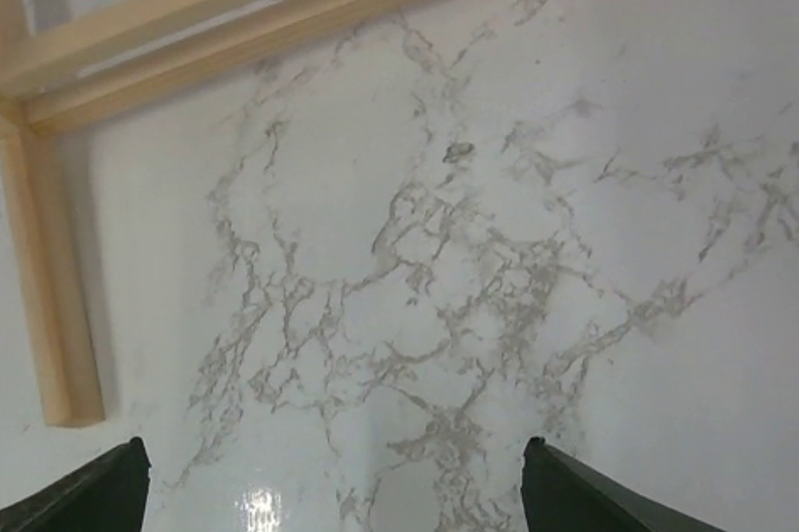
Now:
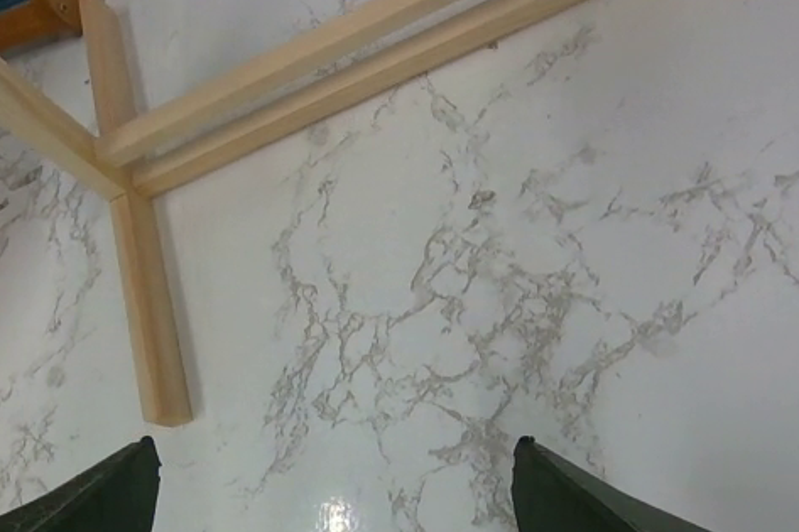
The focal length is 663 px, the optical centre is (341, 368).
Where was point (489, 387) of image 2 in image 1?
[460, 371]
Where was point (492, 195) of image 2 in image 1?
[470, 148]
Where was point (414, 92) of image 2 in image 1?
[384, 26]
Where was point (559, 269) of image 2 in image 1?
[546, 237]
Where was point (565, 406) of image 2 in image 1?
[548, 396]
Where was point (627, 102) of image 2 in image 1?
[628, 51]
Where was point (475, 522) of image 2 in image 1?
[439, 530]
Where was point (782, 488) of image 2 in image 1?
[794, 499]
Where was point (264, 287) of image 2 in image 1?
[196, 243]
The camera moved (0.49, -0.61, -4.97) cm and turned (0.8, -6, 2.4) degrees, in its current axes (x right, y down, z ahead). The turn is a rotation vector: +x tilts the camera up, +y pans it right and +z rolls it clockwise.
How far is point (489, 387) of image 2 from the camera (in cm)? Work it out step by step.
Same point in image 1: (460, 371)
Lens distortion: small
Corrected for the turn = (460, 371) rotated by (-0.8, 6, -2.4) degrees = (534, 374)
Shift in x = 534 - 489 = 45 px
Pixels from centre = 534 - 341 = 193 px
Depth = (focal length * move right - pixels from centre * move ahead) / shift = (663 * 0.49 - 193 * (-4.97)) / 45 = (324.87 - (-959.21)) / 45 = 1284.08 / 45 = 28.5 cm
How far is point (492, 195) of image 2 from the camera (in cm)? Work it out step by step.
Same point in image 1: (470, 148)
Lens distortion: small
Corrected for the turn = (470, 148) rotated by (-0.8, 6, -2.4) degrees = (534, 146)
Shift in y = 146 - 195 = -49 px
Pixels from centre = 146 - 368 = -222 px
Depth = (focal length * move down - pixels from centre * move ahead) / shift = (663 * (-0.61) - (-222) * (-4.97)) / (-49) = (-404.43 - 1103.34) / (-49) = -1507.77 / (-49) = 30.8 cm
